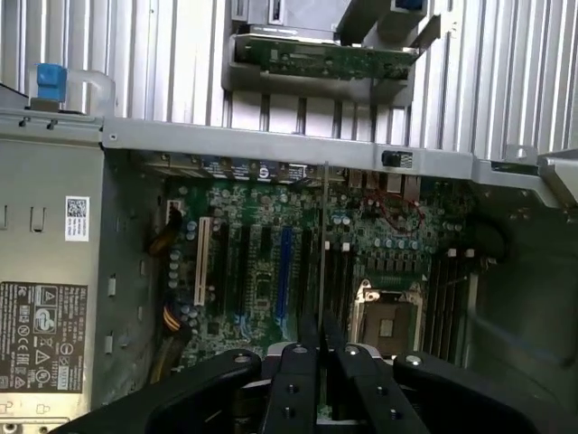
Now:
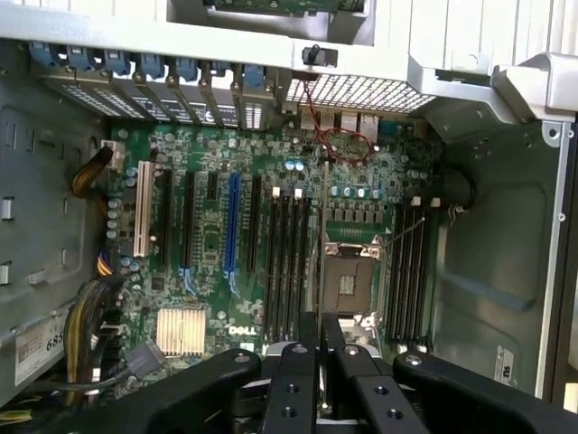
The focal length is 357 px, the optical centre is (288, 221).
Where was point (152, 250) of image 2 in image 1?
[208, 297]
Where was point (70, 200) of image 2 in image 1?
[146, 260]
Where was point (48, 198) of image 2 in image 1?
[132, 265]
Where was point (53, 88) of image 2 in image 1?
[143, 169]
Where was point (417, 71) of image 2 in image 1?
[477, 165]
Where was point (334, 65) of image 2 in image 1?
[409, 166]
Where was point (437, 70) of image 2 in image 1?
[492, 162]
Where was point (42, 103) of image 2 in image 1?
[133, 183]
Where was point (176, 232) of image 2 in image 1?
[231, 281]
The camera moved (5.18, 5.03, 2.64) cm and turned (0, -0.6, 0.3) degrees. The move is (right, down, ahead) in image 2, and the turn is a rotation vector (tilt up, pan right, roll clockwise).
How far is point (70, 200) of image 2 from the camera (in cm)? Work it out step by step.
Match in image 1: (146, 260)
Lens distortion: small
With the camera's turn undone = (146, 260) rotated by (0, 0.6, -0.3) degrees = (151, 261)
Shift in x = 151 − 70 = 81 px
Pixels from centre = 151 − 288 = -137 px
Depth = (focal length × move right − pixels from centre × move ahead) ÷ shift = (357 × 5.18 − (-137) × 2.64) ÷ 81 = (1849.26 − (-361.68)) ÷ 81 = 2210.94 ÷ 81 = 27.3 cm
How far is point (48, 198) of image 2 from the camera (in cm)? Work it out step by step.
Match in image 1: (132, 265)
Lens distortion: small
With the camera's turn undone = (132, 265) rotated by (0, 0.6, -0.3) degrees = (137, 266)
Shift in x = 137 − 48 = 89 px
Pixels from centre = 137 − 288 = -151 px
Depth = (focal length × move right − pixels from centre × move ahead) ÷ shift = (357 × 5.18 − (-151) × 2.64) ÷ 89 = (1849.26 − (-398.64)) ÷ 89 = 2247.9 ÷ 89 = 25.3 cm
